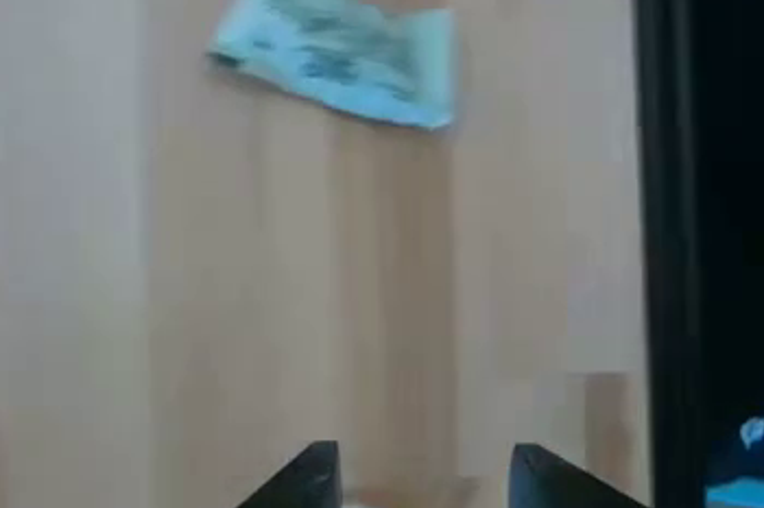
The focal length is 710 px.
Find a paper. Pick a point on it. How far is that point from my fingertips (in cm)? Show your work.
Where the fingertips would meet: at (429, 474), depth ~ 11.0 cm
Paper: at (361, 59), depth ~ 17.3 cm
Forward = object depth - fingertip depth = 17.3 - 11.0 = 6.3 cm
Right of the fingertips ~ -1.1 cm
Down from the fingertips ~ -9.0 cm
Distance = sqrt(forward**2 + right**2 + down**2) = sqrt(6.3**2 + (-1.1)**2 + (-9.0)**2) = 11.0 cm
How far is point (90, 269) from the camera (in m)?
0.155
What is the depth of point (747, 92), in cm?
40.4
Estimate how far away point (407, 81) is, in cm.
17.8
